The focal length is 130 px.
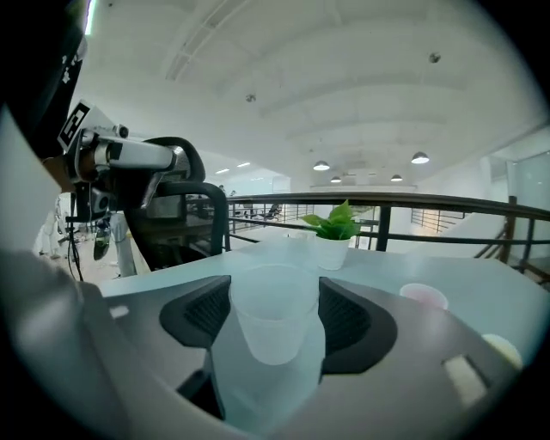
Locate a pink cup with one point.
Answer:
[423,295]

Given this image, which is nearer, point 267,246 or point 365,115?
point 267,246

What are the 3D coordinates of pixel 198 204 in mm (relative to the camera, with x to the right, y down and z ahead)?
(-256, -36, 398)

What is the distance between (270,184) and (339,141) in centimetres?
380.0

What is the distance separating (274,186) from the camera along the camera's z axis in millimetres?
6605

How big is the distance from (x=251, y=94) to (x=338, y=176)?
18.267ft

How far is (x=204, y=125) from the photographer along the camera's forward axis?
2.757 m

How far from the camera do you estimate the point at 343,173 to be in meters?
5.877

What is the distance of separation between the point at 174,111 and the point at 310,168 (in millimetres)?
5992

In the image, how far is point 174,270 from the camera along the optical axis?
1.048 ft

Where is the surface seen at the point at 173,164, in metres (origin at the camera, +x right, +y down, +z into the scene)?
(-0.131, -0.065, 0.135)

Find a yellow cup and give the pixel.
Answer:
(503,348)

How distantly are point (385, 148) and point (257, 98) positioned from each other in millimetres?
5209

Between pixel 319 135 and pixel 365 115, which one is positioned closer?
pixel 365 115

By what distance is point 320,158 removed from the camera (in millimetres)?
5497

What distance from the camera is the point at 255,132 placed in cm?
397.9

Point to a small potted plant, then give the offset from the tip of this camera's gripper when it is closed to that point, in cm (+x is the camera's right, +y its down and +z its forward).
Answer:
(334,234), offset (17.9, 0.3, 25.0)

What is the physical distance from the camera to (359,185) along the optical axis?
562.8cm

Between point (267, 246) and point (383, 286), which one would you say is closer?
point (383, 286)

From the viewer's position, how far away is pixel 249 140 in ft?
13.111

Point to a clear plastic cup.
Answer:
[273,313]
